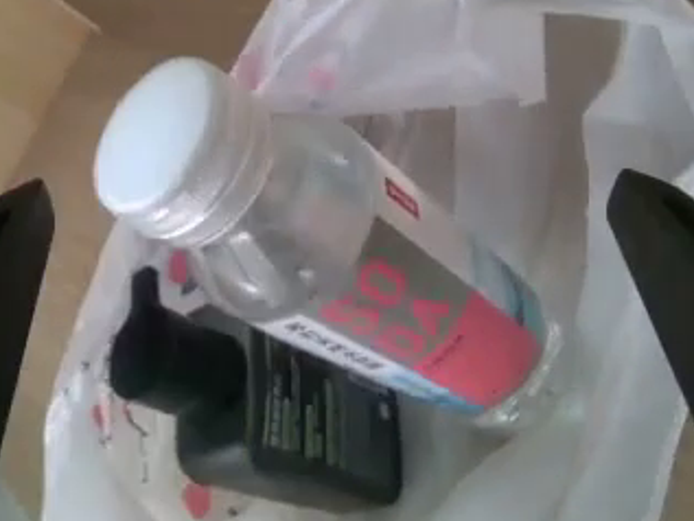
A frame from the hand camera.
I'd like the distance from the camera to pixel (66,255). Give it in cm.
48.8 centimetres from the camera.
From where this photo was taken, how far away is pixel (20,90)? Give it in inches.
Maybe 22.8 inches.
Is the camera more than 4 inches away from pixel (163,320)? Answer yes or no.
Yes
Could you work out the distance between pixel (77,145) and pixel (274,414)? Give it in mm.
~389 millimetres
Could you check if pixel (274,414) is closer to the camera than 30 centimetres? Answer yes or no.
Yes
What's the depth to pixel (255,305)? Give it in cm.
Depth: 18.2 centimetres.
